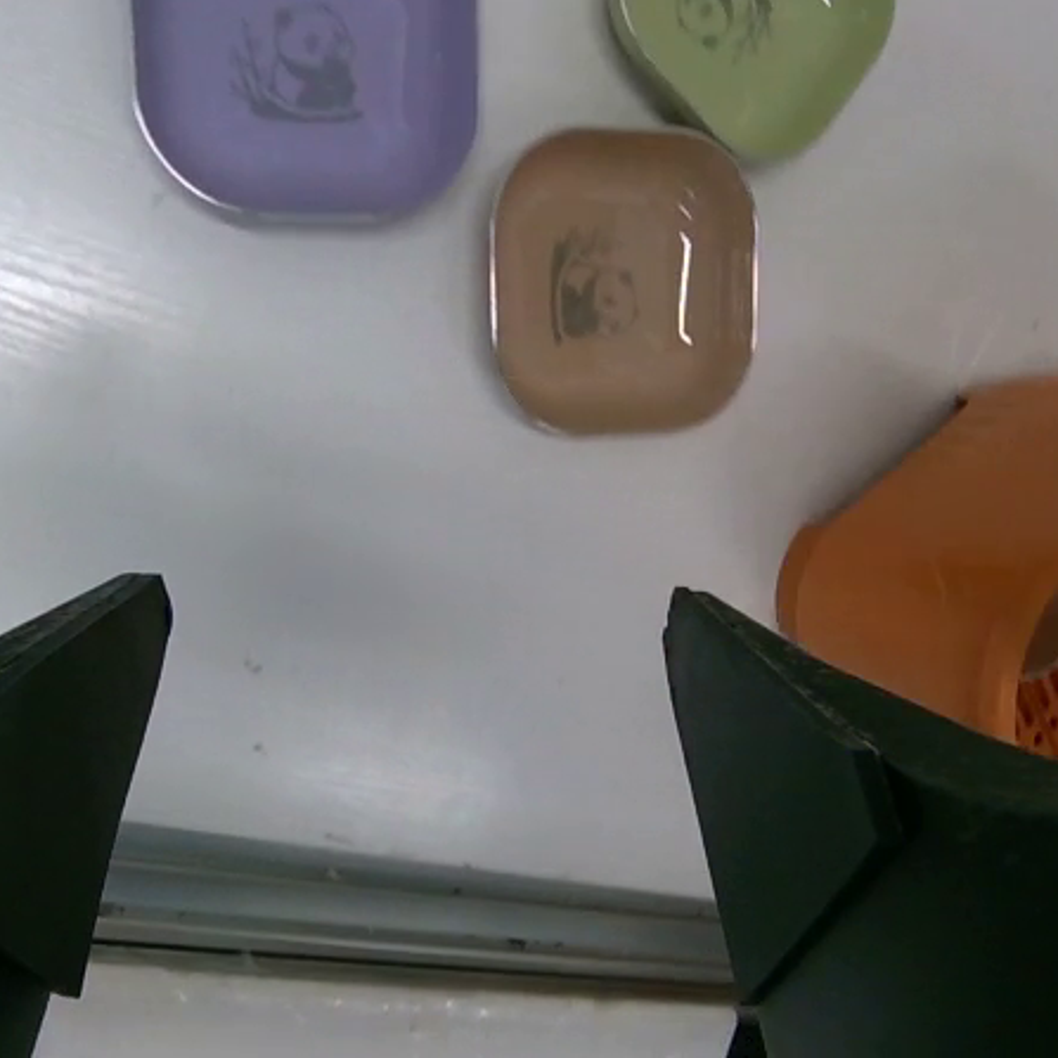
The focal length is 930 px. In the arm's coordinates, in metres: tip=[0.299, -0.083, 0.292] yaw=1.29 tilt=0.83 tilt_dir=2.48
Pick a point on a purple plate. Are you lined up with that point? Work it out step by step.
Purple plate: at (308, 50)
Going straight down, the gripper lands at: (194, 460)
Gap right in the picture ~ 0.051 m
Gap up in the picture ~ 0.176 m
Picture right, in the arm's axes = (cos(yaw), sin(yaw)) = (cos(1.29), sin(1.29)) = (0.277, 0.961)
Picture up, in the arm's axes = (-sin(yaw), cos(yaw)) = (-0.961, 0.277)
Move = gap right * picture right + gap up * picture up = 0.051 * (0.277, 0.961) + 0.176 * (-0.961, 0.277) = (-0.155, 0.098) m
New position = tip + move = (0.299, -0.083) + (-0.155, 0.098) = (0.144, 0.015) m
Length of the move = sqrt((-0.155)**2 + 0.098**2) = 0.183 m
Lined up (within 0.02 m)? 0.183 >= 0.02, so no
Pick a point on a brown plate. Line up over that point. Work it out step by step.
Brown plate: at (623, 240)
Going straight down, the gripper lands at: (194, 460)
Gap right in the picture ~ 0.212 m
Gap up in the picture ~ 0.106 m
Picture right, in the arm's axes = (cos(yaw), sin(yaw)) = (cos(1.29), sin(1.29)) = (0.277, 0.961)
Picture up, in the arm's axes = (-sin(yaw), cos(yaw)) = (-0.961, 0.277)
Move = gap right * picture right + gap up * picture up = 0.212 * (0.277, 0.961) + 0.106 * (-0.961, 0.277) = (-0.043, 0.233) m
New position = tip + move = (0.299, -0.083) + (-0.043, 0.233) = (0.256, 0.150) m
Length of the move = sqrt((-0.043)**2 + 0.233**2) = 0.237 m
Lined up before the move (within 0.02 m)? 0.237 >= 0.02, so no
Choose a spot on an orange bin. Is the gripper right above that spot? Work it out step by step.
Orange bin: at (950, 590)
Going straight down, the gripper lands at: (194, 460)
Gap right in the picture ~ 0.314 m
Gap up in the picture ~ -0.057 m
Picture right, in the arm's axes = (cos(yaw), sin(yaw)) = (cos(1.29), sin(1.29)) = (0.277, 0.961)
Picture up, in the arm's axes = (-sin(yaw), cos(yaw)) = (-0.961, 0.277)
Move = gap right * picture right + gap up * picture up = 0.314 * (0.277, 0.961) + (-0.057) * (-0.961, 0.277) = (0.142, 0.286) m
New position = tip + move = (0.299, -0.083) + (0.142, 0.286) = (0.441, 0.203) m
Length of the move = sqrt(0.142**2 + 0.286**2) = 0.319 m
Lined up (within 0.02 m)? 0.319 >= 0.02, so no
